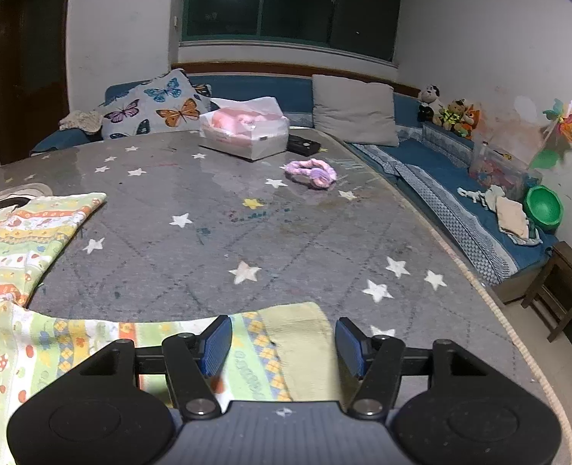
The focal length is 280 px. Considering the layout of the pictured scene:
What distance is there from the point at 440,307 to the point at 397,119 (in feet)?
6.770

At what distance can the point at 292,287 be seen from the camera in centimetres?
20.3

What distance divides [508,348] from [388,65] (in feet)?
9.776

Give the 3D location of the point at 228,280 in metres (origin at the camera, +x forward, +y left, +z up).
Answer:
(0.204, 0.042, -0.035)

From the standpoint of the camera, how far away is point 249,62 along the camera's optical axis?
6.319 ft

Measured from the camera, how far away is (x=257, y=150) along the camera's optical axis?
39.9cm

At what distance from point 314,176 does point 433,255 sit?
0.163 m

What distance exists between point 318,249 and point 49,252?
0.250m

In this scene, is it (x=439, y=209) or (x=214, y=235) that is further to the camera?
(x=439, y=209)

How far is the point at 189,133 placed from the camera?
1.707ft

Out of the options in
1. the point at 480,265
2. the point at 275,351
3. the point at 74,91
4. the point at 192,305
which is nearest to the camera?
the point at 275,351

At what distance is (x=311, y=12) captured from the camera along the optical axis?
2.088 meters

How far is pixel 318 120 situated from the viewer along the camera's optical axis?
1.785 meters

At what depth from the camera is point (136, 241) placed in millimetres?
231

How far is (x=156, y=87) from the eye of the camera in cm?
137.4

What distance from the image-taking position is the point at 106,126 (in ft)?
4.126

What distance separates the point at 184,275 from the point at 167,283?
0.59 inches

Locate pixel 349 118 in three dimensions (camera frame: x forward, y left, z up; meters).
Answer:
(1.738, -0.412, 0.754)

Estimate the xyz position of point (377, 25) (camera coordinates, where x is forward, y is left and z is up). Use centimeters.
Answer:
(221.5, -91.7, 213.4)

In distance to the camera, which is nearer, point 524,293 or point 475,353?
point 475,353

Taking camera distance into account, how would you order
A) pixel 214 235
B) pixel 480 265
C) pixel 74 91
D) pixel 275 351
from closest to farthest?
pixel 275 351 < pixel 214 235 < pixel 480 265 < pixel 74 91

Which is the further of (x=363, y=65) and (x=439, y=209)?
(x=363, y=65)

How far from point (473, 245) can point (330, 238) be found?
98.1 centimetres
